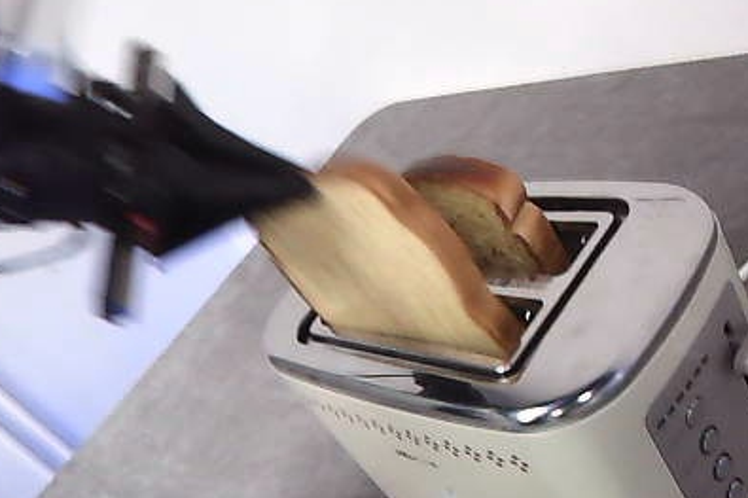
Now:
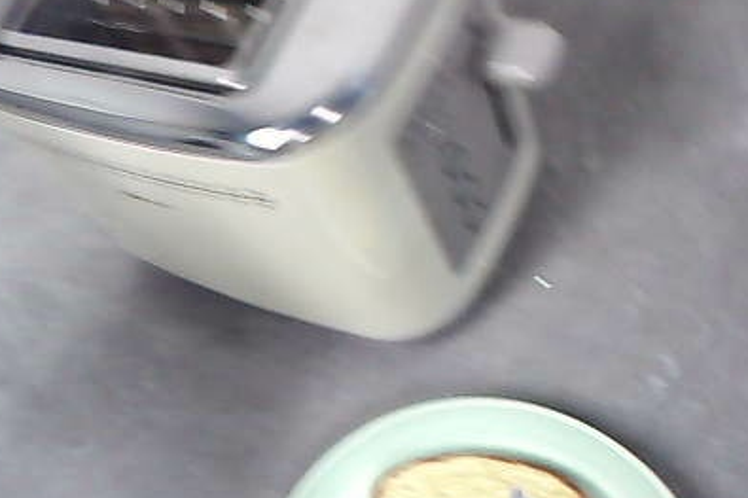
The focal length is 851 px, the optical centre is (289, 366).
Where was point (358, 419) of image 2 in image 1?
out of view
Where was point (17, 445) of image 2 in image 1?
out of view
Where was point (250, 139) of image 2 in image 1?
[513, 412]
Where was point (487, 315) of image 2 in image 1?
out of view
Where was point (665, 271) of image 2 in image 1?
out of view
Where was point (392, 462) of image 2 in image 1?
out of view
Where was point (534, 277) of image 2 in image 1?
out of view
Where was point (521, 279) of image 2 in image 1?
out of view
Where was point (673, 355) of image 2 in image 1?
out of view
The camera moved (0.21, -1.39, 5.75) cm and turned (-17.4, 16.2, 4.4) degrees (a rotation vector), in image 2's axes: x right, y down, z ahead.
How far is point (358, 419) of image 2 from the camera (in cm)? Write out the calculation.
In image 1: out of view, so can't triangulate
Depth ≈ 45.5 cm
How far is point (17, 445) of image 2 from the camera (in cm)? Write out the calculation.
In image 1: out of view, so can't triangulate
Depth ≈ 54.4 cm
